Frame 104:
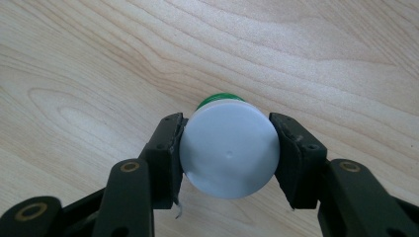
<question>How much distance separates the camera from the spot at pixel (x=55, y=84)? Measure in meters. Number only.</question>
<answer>0.136</answer>
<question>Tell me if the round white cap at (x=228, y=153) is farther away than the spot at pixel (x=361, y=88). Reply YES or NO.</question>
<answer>NO.</answer>
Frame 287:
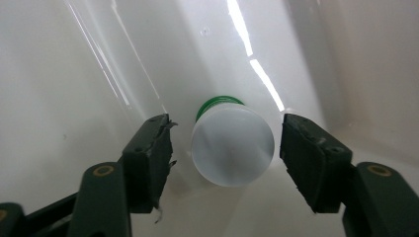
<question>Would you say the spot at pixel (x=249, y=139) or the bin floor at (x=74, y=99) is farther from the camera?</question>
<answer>bin floor at (x=74, y=99)</answer>
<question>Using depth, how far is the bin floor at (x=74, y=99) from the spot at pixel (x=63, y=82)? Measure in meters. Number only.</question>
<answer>0.013</answer>
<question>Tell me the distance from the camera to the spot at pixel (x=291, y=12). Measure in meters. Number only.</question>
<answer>0.140</answer>
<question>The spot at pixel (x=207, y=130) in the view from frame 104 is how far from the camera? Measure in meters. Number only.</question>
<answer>0.085</answer>
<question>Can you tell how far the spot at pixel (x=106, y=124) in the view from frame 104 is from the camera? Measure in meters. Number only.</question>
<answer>0.140</answer>
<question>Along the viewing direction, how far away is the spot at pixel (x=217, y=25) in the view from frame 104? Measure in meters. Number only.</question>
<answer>0.126</answer>
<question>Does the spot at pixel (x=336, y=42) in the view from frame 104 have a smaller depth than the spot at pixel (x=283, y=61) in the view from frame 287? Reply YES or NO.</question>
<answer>YES.</answer>
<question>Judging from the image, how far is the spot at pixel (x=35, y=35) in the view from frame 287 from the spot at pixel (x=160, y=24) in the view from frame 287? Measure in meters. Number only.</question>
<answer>0.084</answer>
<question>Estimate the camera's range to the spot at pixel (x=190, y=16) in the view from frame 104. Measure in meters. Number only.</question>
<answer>0.125</answer>
